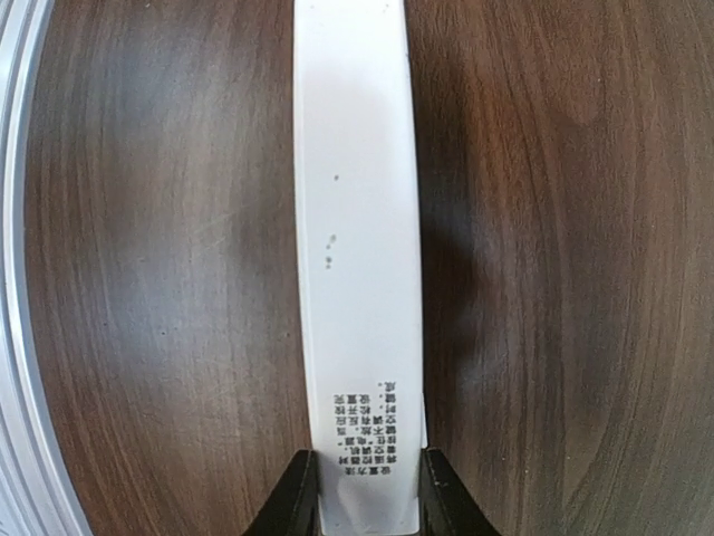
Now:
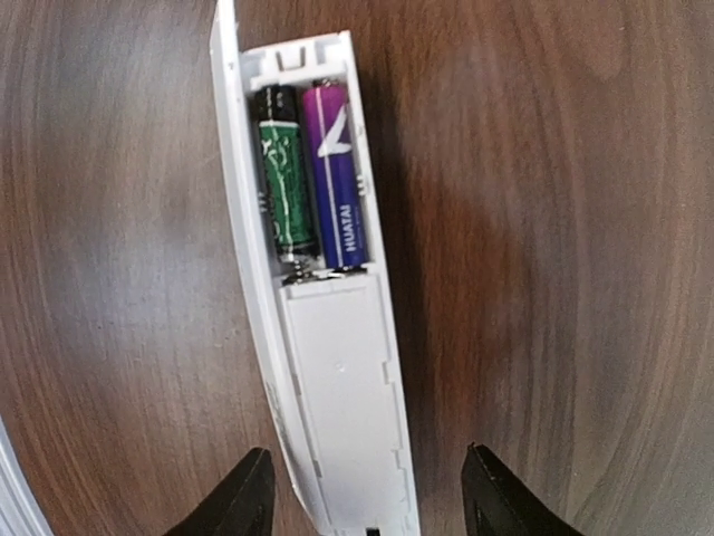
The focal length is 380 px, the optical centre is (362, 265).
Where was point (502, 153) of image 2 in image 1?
[498, 191]
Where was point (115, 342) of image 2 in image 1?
[177, 345]
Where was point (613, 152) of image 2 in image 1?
[589, 186]
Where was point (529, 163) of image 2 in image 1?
[519, 198]
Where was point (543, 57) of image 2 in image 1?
[532, 111]
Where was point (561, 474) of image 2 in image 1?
[556, 457]
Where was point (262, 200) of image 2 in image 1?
moved
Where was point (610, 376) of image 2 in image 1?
[594, 371]
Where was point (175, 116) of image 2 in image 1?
[236, 159]
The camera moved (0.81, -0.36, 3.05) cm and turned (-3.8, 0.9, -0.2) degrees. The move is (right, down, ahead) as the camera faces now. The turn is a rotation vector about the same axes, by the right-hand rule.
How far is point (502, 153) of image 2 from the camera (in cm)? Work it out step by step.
Same point in image 1: (498, 191)
Lens distortion: too large to triangulate
Estimated depth ~ 10.5 cm
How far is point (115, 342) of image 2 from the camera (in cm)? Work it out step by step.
Same point in image 1: (177, 345)
Lens distortion: too large to triangulate
Estimated depth ~ 11.1 cm
